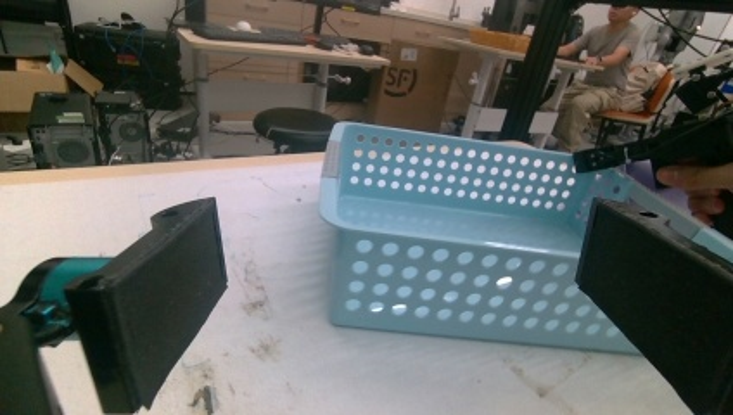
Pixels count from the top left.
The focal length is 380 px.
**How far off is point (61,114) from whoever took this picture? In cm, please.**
approximately 122.6 cm

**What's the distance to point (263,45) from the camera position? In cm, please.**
approximately 141.6 cm

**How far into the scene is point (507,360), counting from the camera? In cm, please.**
approximately 24.9 cm

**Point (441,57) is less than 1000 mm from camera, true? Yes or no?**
no

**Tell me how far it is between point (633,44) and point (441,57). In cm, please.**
approximately 143.7 cm

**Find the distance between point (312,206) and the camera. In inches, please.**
approximately 15.4 in

